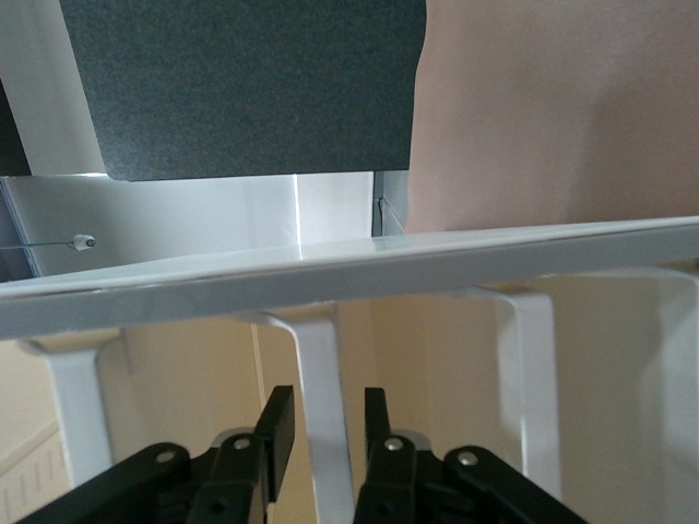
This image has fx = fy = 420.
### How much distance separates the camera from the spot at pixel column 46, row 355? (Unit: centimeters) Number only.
11.4

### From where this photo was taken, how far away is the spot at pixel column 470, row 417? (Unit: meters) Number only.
0.174

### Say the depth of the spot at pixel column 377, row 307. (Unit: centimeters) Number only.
25.1

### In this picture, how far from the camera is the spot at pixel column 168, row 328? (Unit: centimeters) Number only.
15.7

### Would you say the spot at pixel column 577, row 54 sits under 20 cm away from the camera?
Nope

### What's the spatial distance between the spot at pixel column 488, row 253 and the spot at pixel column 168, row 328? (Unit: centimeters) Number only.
11.6

